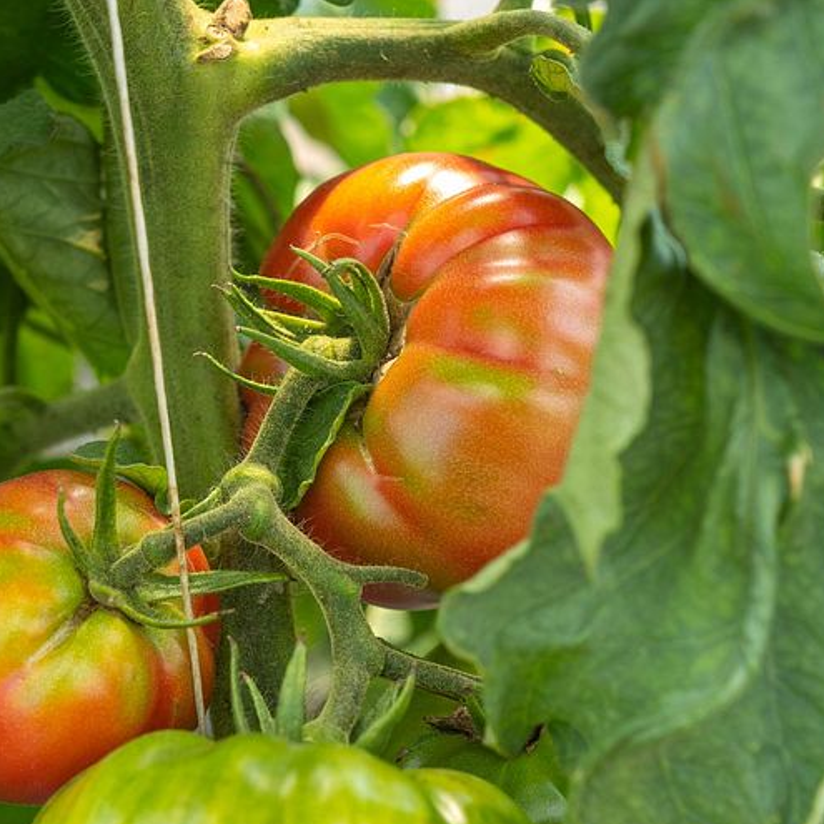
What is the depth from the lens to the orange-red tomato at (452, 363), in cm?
47.7
